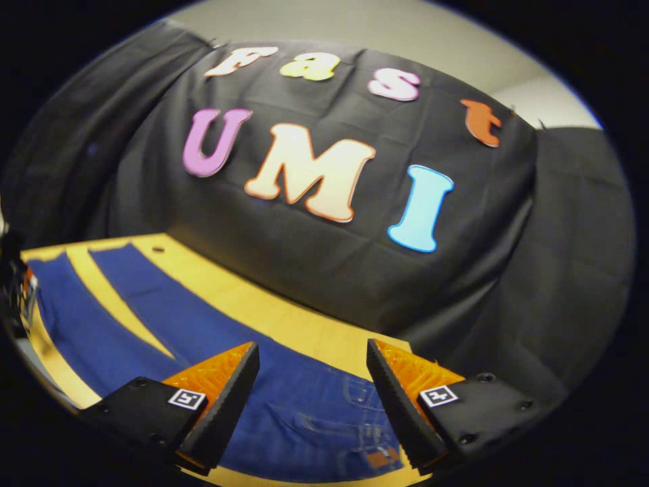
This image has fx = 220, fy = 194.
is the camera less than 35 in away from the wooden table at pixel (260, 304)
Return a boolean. true
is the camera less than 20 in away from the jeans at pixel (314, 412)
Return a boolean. true
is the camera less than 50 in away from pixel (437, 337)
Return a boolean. true
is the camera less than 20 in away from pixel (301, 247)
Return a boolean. false
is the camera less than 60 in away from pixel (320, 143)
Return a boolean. true
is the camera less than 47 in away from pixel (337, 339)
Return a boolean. true
